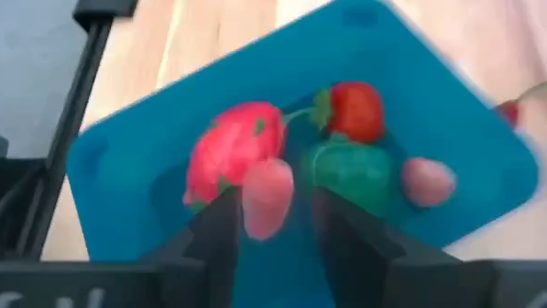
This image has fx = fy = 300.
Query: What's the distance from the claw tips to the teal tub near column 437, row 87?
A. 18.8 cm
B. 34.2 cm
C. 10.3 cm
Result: C. 10.3 cm
